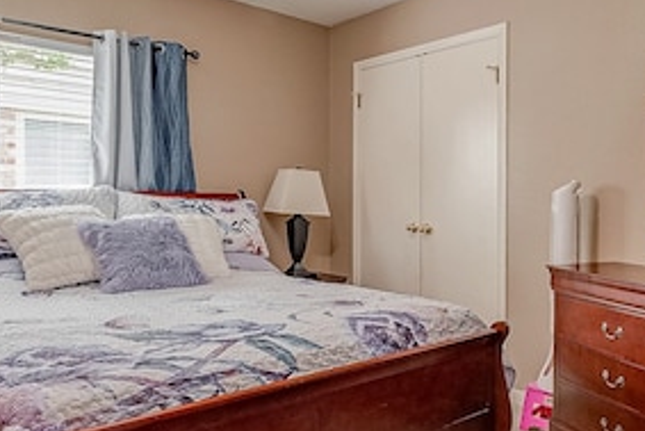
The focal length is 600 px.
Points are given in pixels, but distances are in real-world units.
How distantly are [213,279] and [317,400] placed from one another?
1312mm

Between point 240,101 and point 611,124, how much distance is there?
2435mm

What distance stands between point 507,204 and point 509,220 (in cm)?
9

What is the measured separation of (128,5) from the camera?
3.72 m

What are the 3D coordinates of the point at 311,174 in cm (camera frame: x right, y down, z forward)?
(-4, -28, 416)

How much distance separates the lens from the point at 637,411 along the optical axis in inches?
82.0

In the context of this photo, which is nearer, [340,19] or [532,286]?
[532,286]

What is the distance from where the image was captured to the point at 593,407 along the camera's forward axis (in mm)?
2305

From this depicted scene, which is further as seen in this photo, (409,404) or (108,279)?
(108,279)

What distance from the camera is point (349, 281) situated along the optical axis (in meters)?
4.50

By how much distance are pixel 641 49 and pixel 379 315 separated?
178cm

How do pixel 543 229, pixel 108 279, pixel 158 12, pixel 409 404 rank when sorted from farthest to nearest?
pixel 158 12
pixel 543 229
pixel 108 279
pixel 409 404

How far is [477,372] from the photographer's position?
2.18 m

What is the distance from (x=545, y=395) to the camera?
118 inches

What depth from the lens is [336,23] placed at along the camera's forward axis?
4584mm

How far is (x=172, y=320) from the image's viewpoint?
6.74 feet

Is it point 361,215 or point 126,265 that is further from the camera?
point 361,215

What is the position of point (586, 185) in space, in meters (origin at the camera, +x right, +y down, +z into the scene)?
(1.34, -0.15, 2.86)

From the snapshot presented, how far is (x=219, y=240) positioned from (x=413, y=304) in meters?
1.37

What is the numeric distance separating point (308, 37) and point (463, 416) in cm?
322

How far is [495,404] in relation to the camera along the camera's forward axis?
221 centimetres

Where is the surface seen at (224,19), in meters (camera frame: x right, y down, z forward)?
(-0.61, -1.30, 4.11)

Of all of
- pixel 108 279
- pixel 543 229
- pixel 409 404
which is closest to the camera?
pixel 409 404
